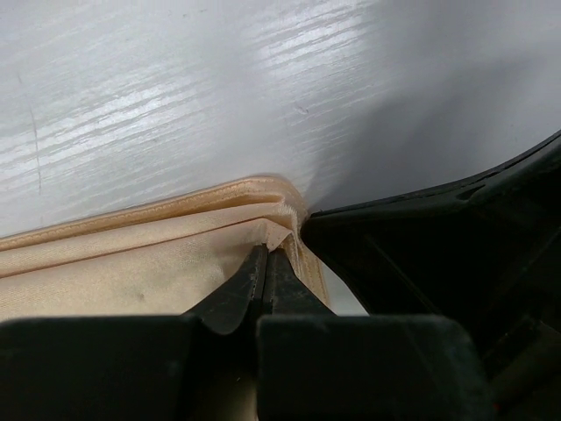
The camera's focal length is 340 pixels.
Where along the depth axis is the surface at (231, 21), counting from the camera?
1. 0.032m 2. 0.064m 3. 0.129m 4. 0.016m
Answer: 3
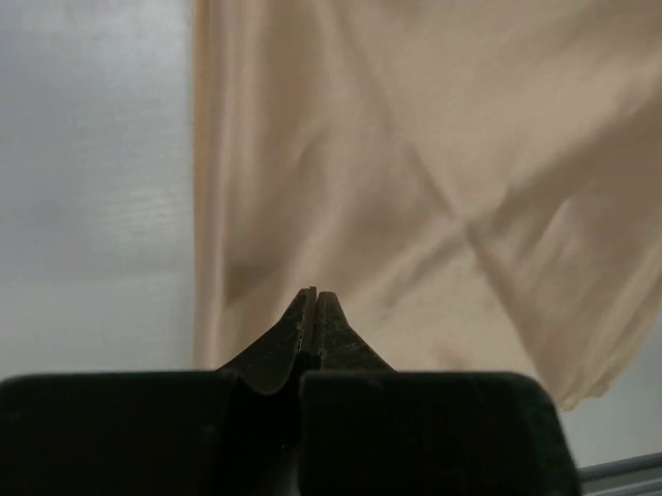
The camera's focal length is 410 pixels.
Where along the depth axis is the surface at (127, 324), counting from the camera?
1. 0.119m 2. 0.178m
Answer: 2
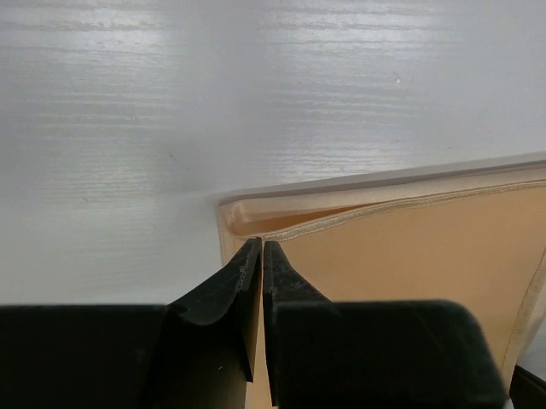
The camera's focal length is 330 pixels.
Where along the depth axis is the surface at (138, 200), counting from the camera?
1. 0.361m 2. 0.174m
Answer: 2
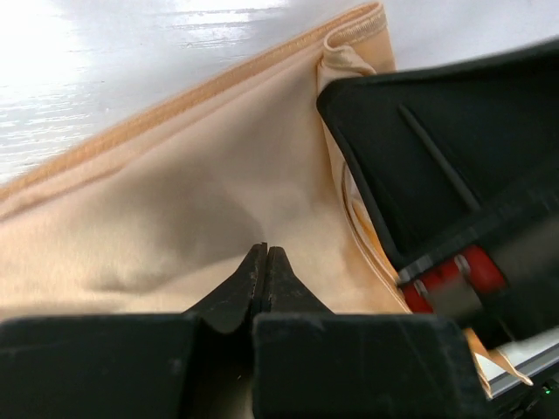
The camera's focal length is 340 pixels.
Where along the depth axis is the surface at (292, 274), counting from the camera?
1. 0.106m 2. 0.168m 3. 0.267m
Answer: 1
